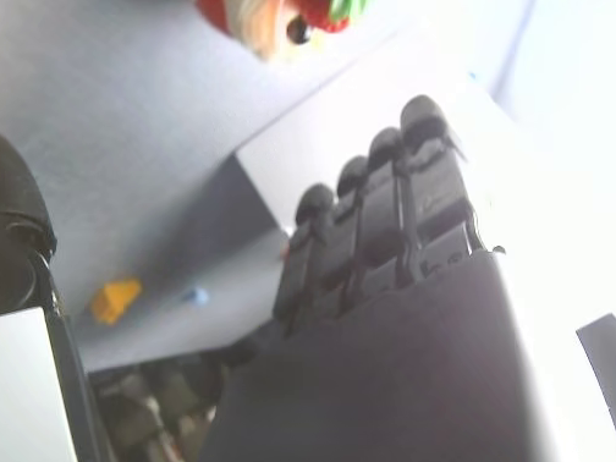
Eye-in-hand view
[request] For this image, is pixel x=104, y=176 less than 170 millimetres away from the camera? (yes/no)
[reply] no
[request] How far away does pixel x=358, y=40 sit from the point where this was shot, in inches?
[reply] 9.6
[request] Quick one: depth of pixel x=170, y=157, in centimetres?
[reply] 24.0
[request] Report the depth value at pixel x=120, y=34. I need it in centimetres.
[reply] 16.3
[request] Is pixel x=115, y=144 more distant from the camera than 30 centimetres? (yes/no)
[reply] no
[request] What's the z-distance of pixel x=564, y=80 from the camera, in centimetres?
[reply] 34.4
